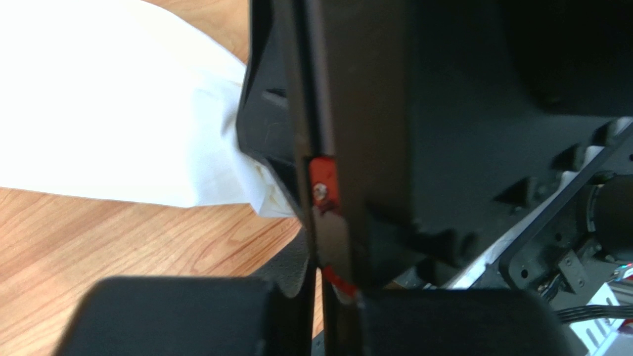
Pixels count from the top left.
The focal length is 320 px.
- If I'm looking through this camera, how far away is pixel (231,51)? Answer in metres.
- 0.183 m
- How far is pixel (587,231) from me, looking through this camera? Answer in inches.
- 9.1 in
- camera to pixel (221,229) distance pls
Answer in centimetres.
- 17.7 cm
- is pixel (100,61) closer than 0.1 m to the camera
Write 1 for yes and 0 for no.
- 0
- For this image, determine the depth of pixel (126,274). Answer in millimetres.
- 162 mm
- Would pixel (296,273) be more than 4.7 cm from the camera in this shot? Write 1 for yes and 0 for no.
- 1
